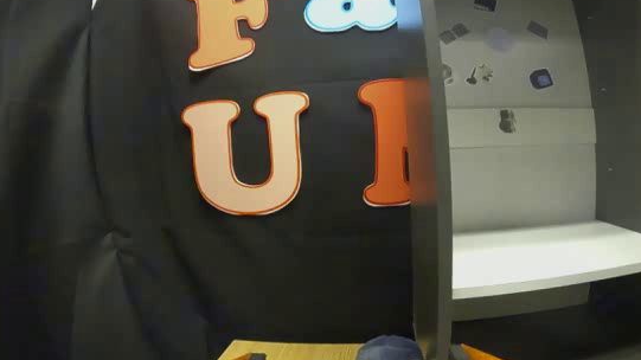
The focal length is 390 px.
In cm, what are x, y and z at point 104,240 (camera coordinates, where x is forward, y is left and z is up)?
(88.3, 57.2, -17.6)

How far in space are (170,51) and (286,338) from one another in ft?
3.001

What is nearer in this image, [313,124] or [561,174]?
[561,174]

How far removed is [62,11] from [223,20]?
1.613 feet

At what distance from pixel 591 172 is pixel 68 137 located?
1193 millimetres

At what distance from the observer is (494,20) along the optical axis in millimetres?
626

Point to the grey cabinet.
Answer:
(422,110)

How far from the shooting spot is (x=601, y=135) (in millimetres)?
575

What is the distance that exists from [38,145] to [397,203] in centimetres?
87.6

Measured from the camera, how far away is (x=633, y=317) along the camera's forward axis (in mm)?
434

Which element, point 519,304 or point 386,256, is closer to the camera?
point 519,304

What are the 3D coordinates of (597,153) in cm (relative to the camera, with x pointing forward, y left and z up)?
(59.2, -52.6, 6.2)

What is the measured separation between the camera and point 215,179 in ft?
3.010

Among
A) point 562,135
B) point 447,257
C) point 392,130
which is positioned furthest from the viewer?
point 392,130

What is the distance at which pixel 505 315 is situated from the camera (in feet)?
2.067

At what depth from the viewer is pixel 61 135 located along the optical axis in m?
0.799

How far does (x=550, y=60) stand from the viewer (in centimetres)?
61.0

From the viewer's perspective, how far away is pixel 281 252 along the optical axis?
0.899 metres
